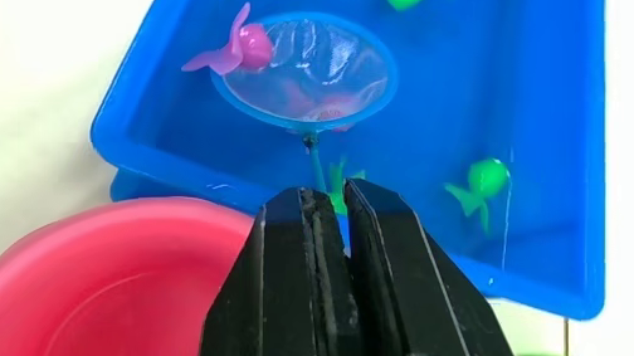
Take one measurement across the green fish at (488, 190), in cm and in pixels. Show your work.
True size ≈ 2.8 cm
Endpoints: (463, 210), (508, 176)
Size in the image = sqrt((508 - 463)^2 + (210 - 176)^2) = 56 px
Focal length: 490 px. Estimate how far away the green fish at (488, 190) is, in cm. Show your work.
Distance from the camera = focal length * true size / size in the image = 490 * 2.8 / 56 = 24.5 cm
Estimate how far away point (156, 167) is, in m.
0.165
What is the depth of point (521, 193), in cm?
23.8
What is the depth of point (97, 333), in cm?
18.9
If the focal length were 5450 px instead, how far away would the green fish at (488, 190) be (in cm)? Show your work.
Distance from the camera = focal length * true size / size in the image = 5450 * 2.8 / 56 = 272.5 cm
